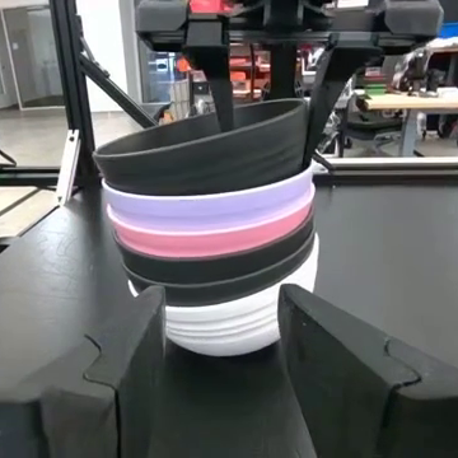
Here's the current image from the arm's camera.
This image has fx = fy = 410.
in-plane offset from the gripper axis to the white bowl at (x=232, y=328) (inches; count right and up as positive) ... (0.9, -3.8)
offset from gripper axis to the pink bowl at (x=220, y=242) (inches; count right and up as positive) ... (0.5, -1.3)
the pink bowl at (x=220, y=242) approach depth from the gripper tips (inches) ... 5.0
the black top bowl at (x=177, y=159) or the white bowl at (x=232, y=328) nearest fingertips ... black top bowl
